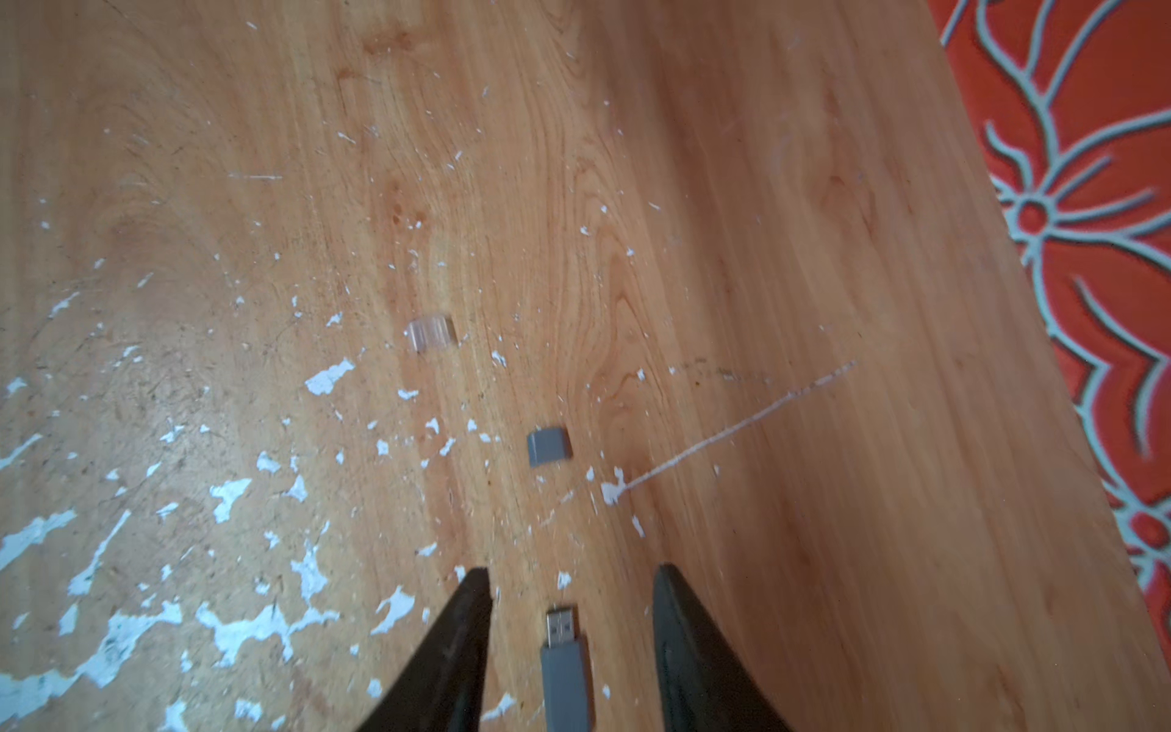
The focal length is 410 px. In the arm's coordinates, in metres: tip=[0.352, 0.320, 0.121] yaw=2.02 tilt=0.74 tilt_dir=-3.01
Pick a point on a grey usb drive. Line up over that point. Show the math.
Grey usb drive: pixel (563, 659)
Where the gripper would land: (517, 526)
Offset right in the picture: about 0.023 m
Offset up in the picture: about -0.054 m
Picture right, in the arm's axes = (cos(yaw), sin(yaw)) = (cos(2.02), sin(2.02)) = (-0.434, 0.901)
Picture up, in the arm's axes = (-sin(yaw), cos(yaw)) = (-0.901, -0.434)
Move = offset right * picture right + offset up * picture up = 0.023 * (-0.434, 0.901) + (-0.054) * (-0.901, -0.434) = (0.039, 0.044) m
Goal = tip + move = (0.352, 0.320) + (0.039, 0.044) = (0.391, 0.364) m
Distance to move = sqrt(0.039^2 + 0.044^2) = 0.059 m
Already lined up (within 0.02 m)? 0.059 >= 0.02, so no
